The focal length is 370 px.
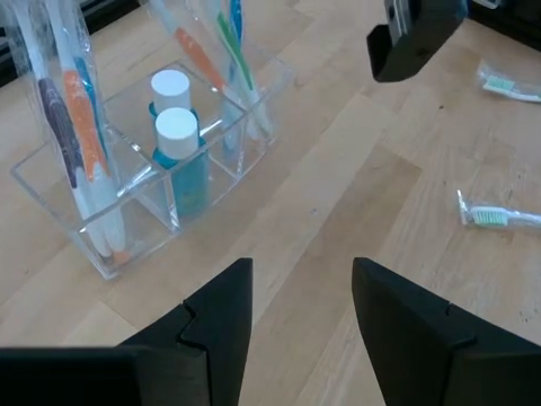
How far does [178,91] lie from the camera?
21.3 centimetres

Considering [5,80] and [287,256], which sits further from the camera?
[5,80]

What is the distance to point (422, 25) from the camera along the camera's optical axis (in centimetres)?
15.1

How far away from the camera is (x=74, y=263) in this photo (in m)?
0.249

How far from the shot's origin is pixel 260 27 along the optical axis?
1.346 feet

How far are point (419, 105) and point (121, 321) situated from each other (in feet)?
1.118

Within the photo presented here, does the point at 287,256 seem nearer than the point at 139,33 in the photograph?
Yes

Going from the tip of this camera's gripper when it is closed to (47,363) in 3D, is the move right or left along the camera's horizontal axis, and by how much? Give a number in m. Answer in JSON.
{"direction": "left", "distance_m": 0.031}

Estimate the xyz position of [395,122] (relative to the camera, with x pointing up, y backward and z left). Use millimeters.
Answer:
(79, -362, -123)

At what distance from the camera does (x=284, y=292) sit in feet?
0.847

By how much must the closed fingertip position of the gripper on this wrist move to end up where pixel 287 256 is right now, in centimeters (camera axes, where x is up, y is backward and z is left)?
(-2.0, -16.4, -0.4)

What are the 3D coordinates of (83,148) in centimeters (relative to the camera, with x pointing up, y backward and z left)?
(3.0, -19.9, 10.2)

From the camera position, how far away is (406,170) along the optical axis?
1.087 ft

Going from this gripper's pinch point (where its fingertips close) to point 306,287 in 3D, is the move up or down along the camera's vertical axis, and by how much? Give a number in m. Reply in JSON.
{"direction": "down", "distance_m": 0.040}

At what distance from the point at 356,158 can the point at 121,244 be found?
209 millimetres

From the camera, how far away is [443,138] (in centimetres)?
35.9

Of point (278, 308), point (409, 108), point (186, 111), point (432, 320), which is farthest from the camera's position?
point (409, 108)

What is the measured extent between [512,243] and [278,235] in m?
0.199

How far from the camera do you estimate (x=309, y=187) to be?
1.009ft

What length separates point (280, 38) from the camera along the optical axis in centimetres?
40.4

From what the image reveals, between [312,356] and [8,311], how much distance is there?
0.197m

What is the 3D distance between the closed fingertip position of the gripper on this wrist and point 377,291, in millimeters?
27

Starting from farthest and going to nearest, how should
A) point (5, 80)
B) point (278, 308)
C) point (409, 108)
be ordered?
point (409, 108) → point (5, 80) → point (278, 308)

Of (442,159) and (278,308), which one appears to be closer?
(278,308)

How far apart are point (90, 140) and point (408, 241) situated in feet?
0.784

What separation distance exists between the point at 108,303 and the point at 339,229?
0.176 meters

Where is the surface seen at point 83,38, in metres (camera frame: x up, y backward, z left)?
(0.084, -0.185, 0.095)
